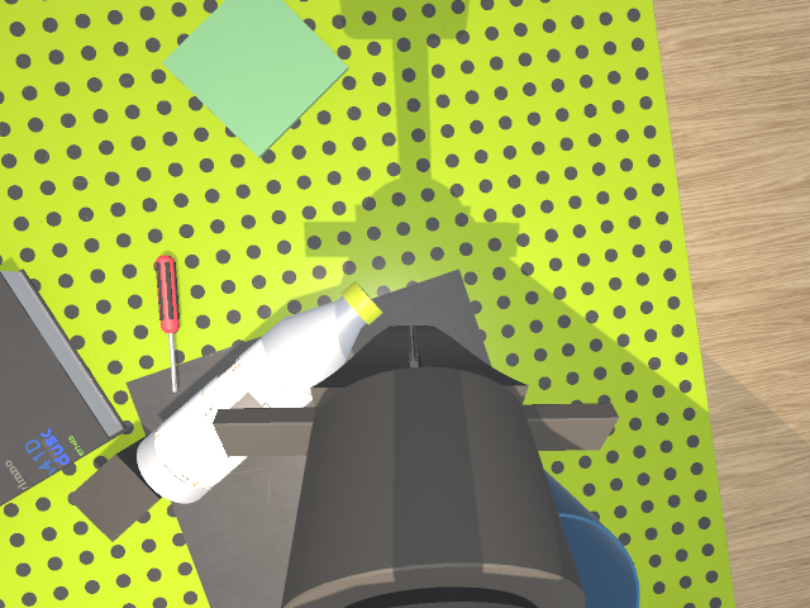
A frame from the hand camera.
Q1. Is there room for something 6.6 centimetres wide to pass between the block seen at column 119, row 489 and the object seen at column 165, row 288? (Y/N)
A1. N

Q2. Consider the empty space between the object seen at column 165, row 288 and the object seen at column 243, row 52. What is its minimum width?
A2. 9.8 centimetres

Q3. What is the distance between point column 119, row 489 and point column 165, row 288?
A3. 13.7 centimetres

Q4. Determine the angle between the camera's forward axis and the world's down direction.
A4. 4°

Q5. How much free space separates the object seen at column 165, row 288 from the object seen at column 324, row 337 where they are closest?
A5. 1.8 centimetres

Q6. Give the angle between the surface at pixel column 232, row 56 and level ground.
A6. 0°

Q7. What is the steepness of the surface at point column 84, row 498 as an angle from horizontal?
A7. 0°

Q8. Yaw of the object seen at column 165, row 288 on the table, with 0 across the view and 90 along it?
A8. 87°

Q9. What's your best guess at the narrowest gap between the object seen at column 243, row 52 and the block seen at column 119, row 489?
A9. 22.4 centimetres

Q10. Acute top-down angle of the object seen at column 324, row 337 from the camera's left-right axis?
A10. 41°

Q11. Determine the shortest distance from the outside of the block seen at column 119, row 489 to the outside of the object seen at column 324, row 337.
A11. 1.2 centimetres

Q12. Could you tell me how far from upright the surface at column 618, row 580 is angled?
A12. 1°

